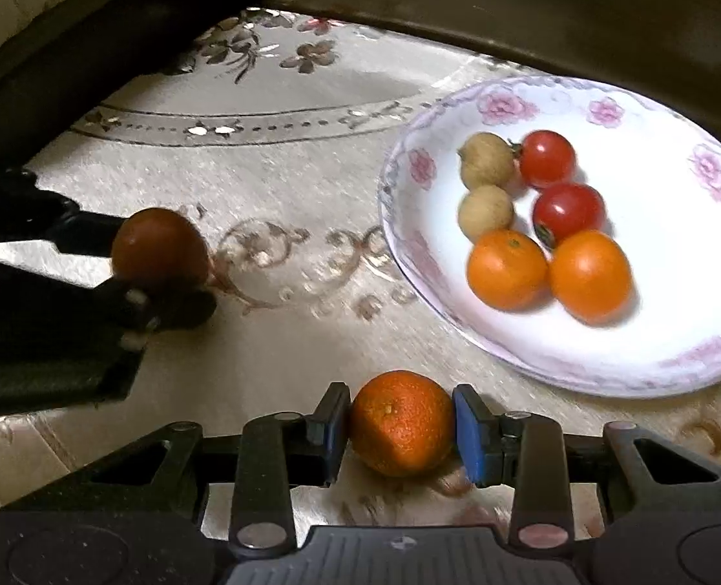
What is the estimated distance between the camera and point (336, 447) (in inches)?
4.22

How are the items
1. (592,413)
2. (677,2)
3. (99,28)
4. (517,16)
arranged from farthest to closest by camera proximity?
(99,28)
(517,16)
(677,2)
(592,413)

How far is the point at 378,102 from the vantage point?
0.911 feet

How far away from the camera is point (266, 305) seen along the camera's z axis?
0.206 metres

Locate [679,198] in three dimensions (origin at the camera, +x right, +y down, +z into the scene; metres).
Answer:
(0.158, -0.047, 0.197)

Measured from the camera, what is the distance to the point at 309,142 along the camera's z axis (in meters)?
0.265

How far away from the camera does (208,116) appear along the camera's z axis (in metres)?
0.292

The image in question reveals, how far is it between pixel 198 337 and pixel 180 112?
7.21 inches

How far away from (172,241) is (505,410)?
0.138 m

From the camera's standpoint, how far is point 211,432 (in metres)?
0.175

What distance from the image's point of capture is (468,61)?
286 mm

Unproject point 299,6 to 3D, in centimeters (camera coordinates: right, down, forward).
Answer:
(-5.7, -24.1, 35.2)

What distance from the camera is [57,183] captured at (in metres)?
0.272

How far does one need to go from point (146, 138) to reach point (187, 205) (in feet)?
0.277

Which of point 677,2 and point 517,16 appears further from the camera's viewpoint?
point 517,16

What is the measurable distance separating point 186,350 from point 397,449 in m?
0.114

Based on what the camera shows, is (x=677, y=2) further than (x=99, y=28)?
No

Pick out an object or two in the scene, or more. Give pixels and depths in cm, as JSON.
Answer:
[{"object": "orange", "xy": [402, 422], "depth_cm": 12.4}, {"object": "brown fruit", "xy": [159, 248], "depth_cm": 16.5}, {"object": "white floral plate", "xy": [694, 354], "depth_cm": 14.1}]
